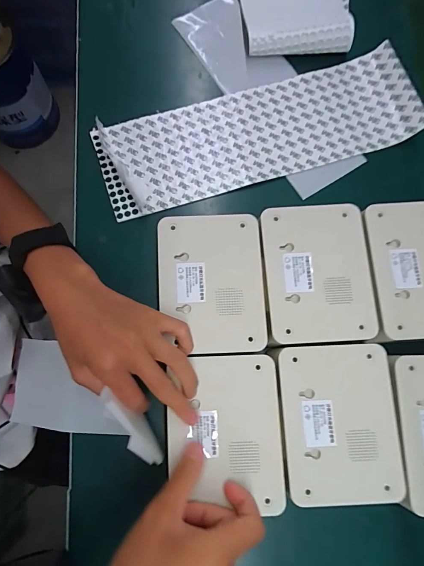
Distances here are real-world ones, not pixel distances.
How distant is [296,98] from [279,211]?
18.3cm

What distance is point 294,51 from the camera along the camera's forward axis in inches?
17.30

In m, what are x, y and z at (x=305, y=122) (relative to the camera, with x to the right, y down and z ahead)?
(0.113, -0.196, 0.432)

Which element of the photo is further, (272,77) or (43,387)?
(272,77)

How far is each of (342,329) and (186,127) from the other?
29.8 centimetres

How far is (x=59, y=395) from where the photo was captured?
354 mm

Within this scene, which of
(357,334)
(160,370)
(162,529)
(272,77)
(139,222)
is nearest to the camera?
(162,529)

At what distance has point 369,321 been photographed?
33.4cm

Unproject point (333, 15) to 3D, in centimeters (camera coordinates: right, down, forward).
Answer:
(16.2, -36.1, 48.9)

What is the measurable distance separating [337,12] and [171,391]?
0.537m

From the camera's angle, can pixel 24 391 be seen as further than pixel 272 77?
No

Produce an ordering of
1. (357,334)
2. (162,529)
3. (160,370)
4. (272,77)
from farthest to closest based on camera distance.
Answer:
1. (272,77)
2. (357,334)
3. (160,370)
4. (162,529)

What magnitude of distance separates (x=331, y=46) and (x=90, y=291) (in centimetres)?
41.3

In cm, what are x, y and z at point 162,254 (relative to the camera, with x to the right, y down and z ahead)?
(-5.1, -2.7, 33.6)

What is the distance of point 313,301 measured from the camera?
1.098 ft

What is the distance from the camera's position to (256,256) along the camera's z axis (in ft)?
1.127

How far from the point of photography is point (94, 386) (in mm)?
285

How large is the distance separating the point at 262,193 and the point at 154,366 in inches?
9.87

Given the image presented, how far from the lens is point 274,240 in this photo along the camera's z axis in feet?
1.139

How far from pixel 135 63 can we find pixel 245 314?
14.12 inches

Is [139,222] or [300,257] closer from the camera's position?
[300,257]

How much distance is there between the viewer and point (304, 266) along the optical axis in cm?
34.1

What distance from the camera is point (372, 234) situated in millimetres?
356
